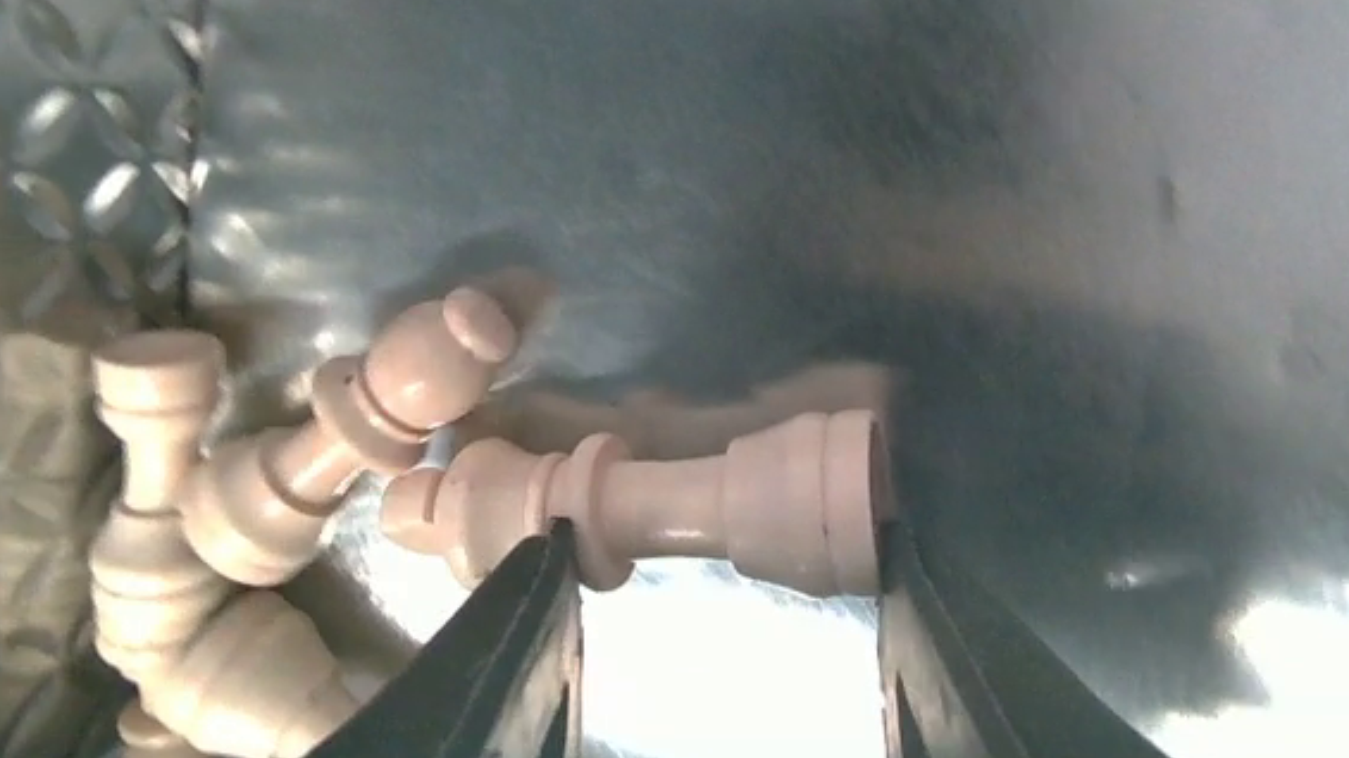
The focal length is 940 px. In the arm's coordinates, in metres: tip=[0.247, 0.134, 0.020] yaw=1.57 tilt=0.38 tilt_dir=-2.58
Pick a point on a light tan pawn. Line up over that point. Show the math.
Light tan pawn: pixel (153, 377)
Where the gripper would land: (730, 584)
Gap right in the picture ≈ -0.064 m
Gap up in the picture ≈ 0.020 m
Picture right, in the arm's axes = (cos(yaw), sin(yaw)) = (cos(1.57), sin(1.57)) = (0.001, 1.000)
Picture up, in the arm's axes = (-sin(yaw), cos(yaw)) = (-1.000, 0.001)
Move = gap right × picture right + gap up × picture up = -0.064 × (0.001, 1.000) + 0.020 × (-1.000, 0.001) = (-0.020, -0.064) m
New position = tip + move = (0.247, 0.134) + (-0.020, -0.064) = (0.227, 0.070) m
Length of the move = √((-0.020)² + (-0.064)²) = 0.067 m
Lined up already (within 0.02 m)? 0.067 ≥ 0.02, so no
